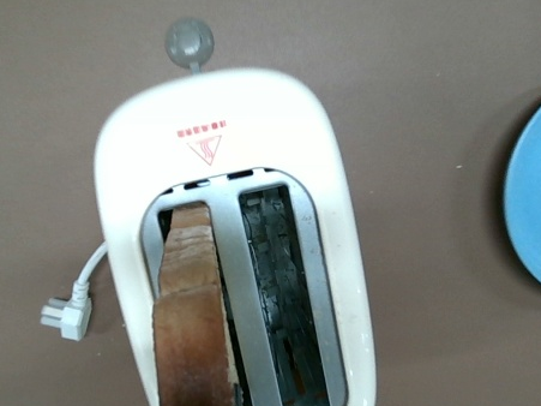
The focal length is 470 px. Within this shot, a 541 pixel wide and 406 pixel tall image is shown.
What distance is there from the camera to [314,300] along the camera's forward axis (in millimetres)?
241

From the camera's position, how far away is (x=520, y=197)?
1.320 feet

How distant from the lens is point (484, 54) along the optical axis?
398 millimetres

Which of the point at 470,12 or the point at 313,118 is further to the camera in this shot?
the point at 470,12

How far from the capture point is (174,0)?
37.1cm

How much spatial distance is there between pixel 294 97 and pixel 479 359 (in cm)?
32.7

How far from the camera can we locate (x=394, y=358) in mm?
420

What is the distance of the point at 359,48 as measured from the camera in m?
0.388

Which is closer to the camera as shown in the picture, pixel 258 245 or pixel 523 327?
pixel 258 245

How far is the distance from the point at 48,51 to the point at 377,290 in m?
0.339

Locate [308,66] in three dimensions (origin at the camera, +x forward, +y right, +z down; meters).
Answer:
(0.386, 0.030, -0.109)

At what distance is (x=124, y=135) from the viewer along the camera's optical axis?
221mm

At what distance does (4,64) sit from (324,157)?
287 mm

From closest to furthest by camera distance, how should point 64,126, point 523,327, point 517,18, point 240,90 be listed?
point 240,90
point 64,126
point 517,18
point 523,327

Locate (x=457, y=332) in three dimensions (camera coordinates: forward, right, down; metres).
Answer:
(0.422, 0.167, 0.116)

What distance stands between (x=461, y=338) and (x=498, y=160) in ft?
0.521

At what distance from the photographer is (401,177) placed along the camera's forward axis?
402 millimetres
